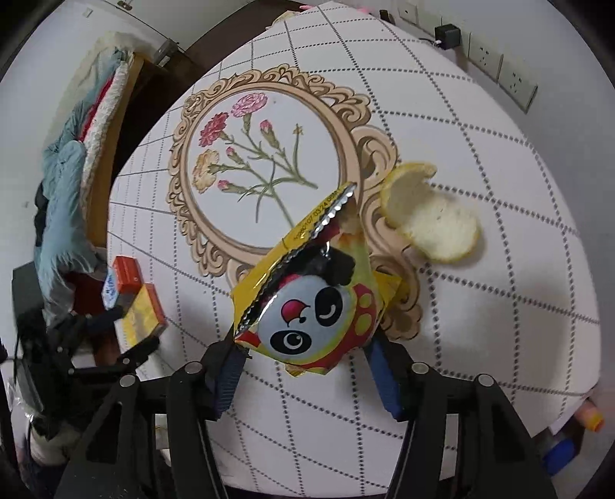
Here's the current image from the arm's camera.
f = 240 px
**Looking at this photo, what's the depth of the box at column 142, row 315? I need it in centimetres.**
23.1 centimetres

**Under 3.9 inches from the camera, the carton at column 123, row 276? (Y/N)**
N

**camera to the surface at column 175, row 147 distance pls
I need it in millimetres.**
260 millimetres

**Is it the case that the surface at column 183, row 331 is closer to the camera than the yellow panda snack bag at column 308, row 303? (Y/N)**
N

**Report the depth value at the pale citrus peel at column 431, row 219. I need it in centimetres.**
12.9 centimetres

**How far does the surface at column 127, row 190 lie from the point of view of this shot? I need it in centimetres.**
31.6 centimetres

